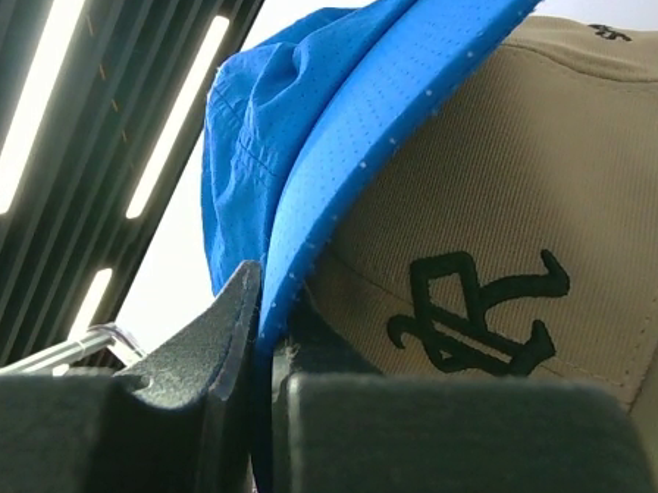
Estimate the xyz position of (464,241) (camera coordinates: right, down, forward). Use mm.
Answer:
(37, -2, 158)

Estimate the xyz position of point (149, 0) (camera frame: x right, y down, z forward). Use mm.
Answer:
(-756, -1035, 2289)

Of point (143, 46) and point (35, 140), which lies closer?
point (35, 140)

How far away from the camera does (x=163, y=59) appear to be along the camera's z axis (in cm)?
260.4

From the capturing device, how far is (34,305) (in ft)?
9.610

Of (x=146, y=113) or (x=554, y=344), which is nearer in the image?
(x=554, y=344)

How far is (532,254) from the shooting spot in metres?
0.151

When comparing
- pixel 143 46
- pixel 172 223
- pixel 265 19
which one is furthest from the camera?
pixel 143 46

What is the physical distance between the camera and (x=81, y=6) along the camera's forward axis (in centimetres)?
200.6

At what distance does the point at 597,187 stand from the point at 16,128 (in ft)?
7.714

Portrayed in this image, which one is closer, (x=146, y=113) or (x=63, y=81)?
(x=63, y=81)

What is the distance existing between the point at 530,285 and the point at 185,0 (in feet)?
8.875

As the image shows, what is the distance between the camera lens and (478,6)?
0.381 ft

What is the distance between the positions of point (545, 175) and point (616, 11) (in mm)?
686

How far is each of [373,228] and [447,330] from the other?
1.36 inches

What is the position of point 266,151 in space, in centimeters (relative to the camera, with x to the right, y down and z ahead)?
(-1.7, -2.7, 15.8)

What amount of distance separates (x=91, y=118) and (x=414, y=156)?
2.580m

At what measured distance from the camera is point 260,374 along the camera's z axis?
0.338 feet

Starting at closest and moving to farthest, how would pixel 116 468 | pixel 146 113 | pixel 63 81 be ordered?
pixel 116 468, pixel 63 81, pixel 146 113

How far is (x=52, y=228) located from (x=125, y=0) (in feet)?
3.718

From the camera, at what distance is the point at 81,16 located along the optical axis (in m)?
2.070

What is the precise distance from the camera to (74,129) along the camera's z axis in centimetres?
239.5

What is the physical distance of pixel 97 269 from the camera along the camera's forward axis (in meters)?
3.227
